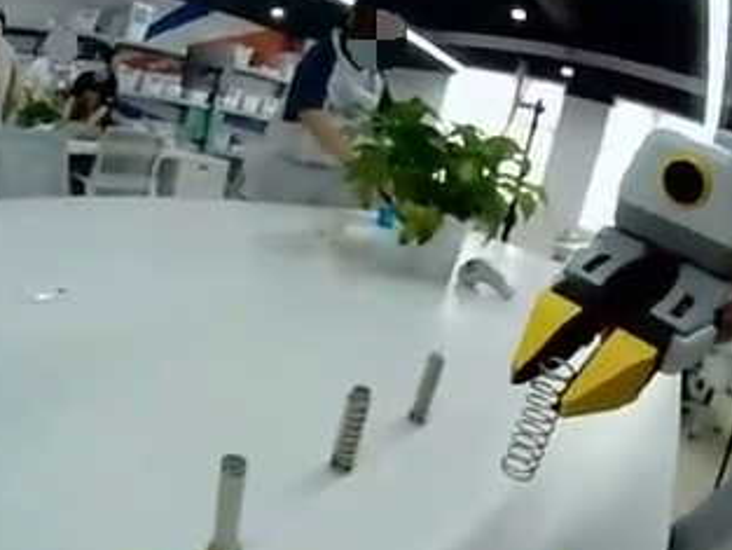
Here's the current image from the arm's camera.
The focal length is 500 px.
- Work out how far the spot at [258, 209] is from the camera's viewpoint. Reply in plain English.
- Somewhere near 4.4 feet.
- Estimate how far from the lens the spot at [5, 270] is. Reply in plain English.
- 1.6 feet or so.
- For this image, is the camera closer to the spot at [548, 5] or not, when compared with the spot at [232, 537]? True or false?
- false
- Estimate the camera's range to the spot at [209, 148]. Reply in plain English.
- I'd estimate 13.5 feet.
